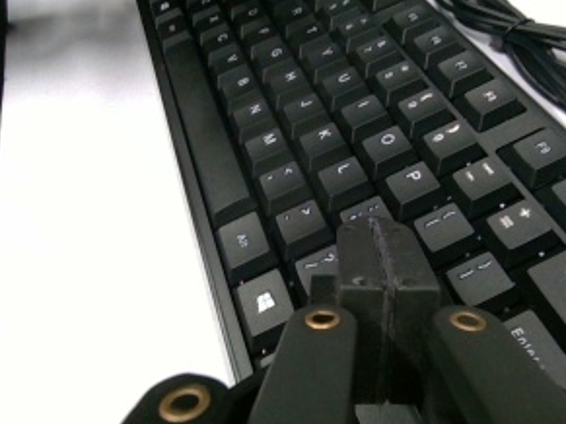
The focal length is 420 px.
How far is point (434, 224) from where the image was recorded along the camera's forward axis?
0.123 metres

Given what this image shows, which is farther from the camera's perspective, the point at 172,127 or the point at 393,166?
the point at 172,127

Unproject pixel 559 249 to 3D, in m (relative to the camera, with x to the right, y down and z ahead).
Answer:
(0.078, 0.011, 0.111)

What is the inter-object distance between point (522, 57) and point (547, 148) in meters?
0.067

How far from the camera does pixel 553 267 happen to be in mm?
106

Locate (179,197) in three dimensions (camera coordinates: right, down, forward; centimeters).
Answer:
(-4.2, -0.6, 18.2)

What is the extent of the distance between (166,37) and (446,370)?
215mm

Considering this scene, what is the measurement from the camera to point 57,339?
0.159 m

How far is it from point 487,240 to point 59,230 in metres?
0.170

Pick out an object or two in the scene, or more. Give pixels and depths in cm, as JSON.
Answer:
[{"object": "Enter key", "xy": [541, 341], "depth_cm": 9.8}]

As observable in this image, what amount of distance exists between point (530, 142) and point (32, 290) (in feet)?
0.623

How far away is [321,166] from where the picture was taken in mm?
151

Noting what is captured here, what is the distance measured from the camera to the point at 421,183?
13.2 cm

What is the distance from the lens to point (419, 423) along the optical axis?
82mm

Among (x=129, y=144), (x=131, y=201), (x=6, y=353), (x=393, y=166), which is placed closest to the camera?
(x=393, y=166)

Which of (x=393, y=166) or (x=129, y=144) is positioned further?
(x=129, y=144)

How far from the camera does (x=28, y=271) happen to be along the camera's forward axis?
181 mm

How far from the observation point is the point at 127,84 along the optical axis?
0.777 ft
